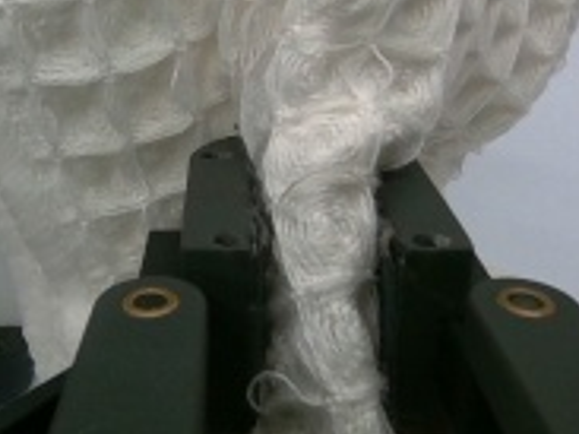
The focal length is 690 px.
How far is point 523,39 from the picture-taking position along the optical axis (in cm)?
12.2

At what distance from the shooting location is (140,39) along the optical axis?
93mm

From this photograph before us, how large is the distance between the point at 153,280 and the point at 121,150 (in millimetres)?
33

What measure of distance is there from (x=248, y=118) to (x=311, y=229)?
0.070 feet

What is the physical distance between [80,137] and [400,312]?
0.051 metres

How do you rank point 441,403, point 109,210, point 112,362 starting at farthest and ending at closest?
point 109,210 → point 441,403 → point 112,362

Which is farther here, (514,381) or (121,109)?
(121,109)

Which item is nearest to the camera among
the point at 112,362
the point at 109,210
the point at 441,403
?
the point at 112,362

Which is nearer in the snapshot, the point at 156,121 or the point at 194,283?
the point at 194,283

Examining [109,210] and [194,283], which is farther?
[109,210]

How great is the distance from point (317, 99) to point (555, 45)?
0.066m

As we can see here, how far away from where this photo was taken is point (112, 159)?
10.0 centimetres

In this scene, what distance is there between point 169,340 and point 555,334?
3.7 centimetres

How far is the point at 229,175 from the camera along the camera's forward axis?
0.297 ft

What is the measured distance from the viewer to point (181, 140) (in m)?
0.101

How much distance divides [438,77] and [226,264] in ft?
0.126

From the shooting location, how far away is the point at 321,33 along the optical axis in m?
0.085

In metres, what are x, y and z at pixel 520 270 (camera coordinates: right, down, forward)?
(0.077, 0.018, 0.240)

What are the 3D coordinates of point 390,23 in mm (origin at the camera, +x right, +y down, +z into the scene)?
(13, -25, 88)

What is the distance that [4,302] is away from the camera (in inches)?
6.48

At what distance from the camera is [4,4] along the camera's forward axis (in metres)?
0.089

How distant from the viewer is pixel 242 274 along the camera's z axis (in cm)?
7.7

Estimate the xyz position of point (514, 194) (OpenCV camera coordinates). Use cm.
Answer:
(8.5, -0.9, 26.9)
